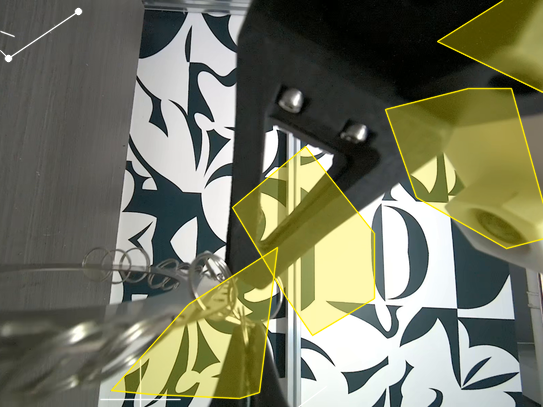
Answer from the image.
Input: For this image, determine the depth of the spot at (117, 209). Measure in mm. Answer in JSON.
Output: {"result_mm": 472}
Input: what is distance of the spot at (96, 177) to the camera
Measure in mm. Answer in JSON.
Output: {"result_mm": 400}
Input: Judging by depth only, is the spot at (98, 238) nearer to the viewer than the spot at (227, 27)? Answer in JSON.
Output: {"result": true}
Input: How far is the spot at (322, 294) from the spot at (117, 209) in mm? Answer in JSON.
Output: {"result_mm": 505}
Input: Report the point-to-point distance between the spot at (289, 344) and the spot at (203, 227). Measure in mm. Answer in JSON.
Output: {"result_mm": 316}
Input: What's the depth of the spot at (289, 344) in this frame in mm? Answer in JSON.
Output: {"result_mm": 504}
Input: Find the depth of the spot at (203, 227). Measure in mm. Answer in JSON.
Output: {"result_mm": 545}
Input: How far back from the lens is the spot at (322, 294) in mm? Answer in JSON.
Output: {"result_mm": 556}
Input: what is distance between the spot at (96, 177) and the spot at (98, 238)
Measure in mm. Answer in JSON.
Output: {"result_mm": 111}
